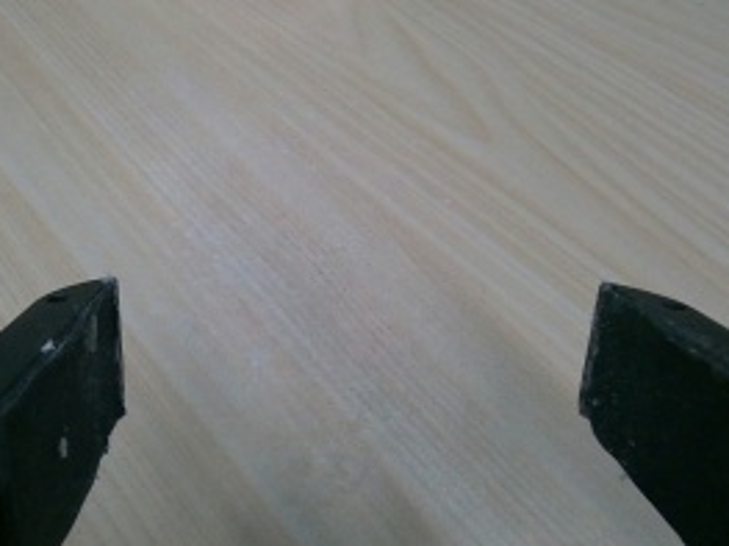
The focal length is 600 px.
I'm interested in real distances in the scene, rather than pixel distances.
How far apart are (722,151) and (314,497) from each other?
181 mm

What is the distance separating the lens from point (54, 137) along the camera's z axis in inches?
6.58

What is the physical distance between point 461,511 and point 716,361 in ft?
0.242

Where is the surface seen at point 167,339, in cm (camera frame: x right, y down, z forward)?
(-4.8, 1.6, 14.1)

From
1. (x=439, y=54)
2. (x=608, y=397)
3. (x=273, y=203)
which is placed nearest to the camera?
(x=608, y=397)

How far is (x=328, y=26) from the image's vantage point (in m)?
0.217

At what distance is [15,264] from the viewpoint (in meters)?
0.144

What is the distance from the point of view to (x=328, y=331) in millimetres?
151

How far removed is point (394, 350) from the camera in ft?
0.500

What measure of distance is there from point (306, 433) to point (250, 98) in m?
0.110

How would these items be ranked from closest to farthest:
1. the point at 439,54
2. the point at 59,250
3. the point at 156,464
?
the point at 156,464 < the point at 59,250 < the point at 439,54

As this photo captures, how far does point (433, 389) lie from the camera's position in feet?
0.489

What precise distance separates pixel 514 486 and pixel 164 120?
0.456 ft

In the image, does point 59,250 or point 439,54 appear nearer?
point 59,250

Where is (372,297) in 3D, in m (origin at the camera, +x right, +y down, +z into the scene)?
(0.002, 0.006, 0.159)

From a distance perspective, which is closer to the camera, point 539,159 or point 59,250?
point 59,250

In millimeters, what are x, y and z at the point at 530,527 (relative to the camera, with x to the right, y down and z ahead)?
(35, 55, 136)

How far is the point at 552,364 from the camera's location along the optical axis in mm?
159

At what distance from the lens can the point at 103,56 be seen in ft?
0.620

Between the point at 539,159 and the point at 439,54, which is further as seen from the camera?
the point at 439,54

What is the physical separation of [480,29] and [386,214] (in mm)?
101

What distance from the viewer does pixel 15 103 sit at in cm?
17.1

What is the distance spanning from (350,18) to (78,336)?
0.595 ft
